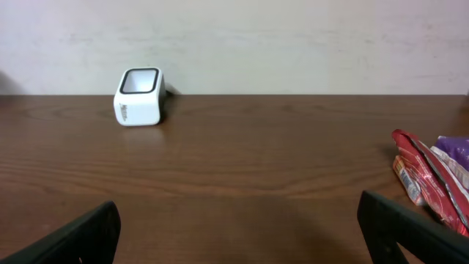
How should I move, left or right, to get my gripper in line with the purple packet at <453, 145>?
right
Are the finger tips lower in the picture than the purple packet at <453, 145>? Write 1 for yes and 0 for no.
1
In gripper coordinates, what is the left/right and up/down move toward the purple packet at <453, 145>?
right by 0.303 m, down by 0.082 m
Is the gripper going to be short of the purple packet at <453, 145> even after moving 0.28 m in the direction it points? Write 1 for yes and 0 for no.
0
